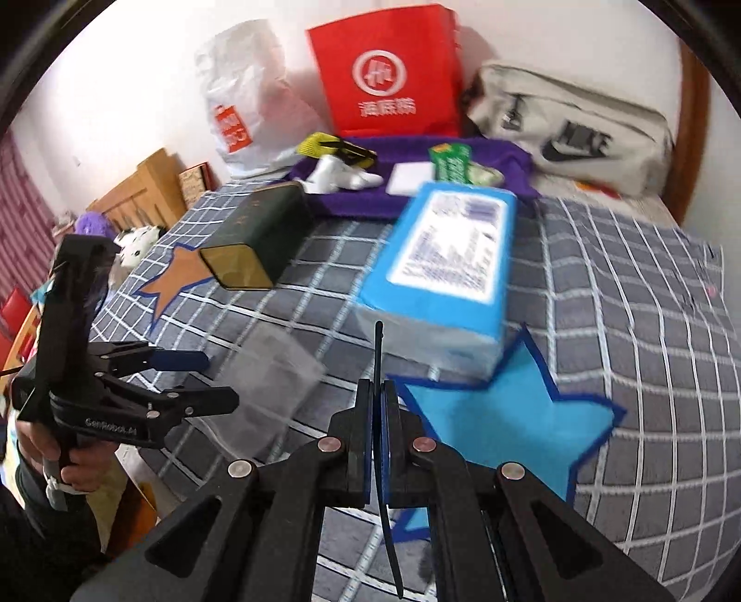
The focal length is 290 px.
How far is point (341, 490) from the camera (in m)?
0.065
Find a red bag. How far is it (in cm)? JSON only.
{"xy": [407, 82], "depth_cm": 33.4}
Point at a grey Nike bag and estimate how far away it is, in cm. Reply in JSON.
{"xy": [580, 132], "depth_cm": 27.1}
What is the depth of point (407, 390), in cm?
18.6
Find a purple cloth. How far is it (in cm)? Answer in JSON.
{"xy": [503, 155], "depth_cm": 33.0}
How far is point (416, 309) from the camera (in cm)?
16.0
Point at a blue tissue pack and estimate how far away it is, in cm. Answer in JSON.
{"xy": [436, 285], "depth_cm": 16.6}
